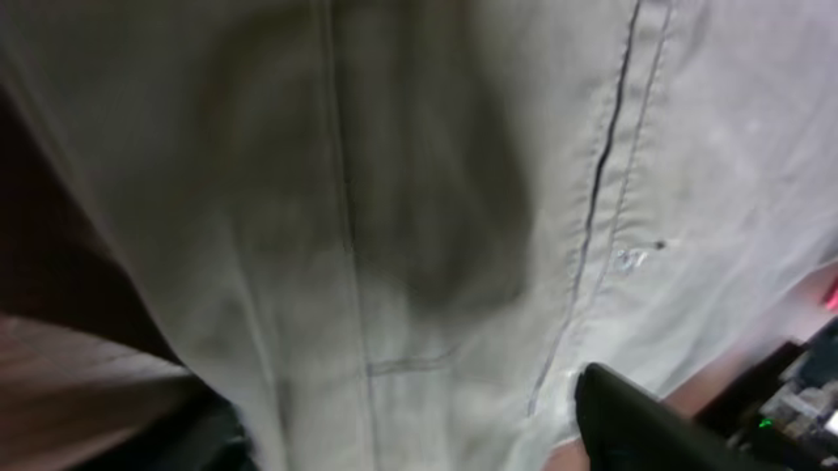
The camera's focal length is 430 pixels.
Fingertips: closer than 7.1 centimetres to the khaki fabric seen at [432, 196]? Yep
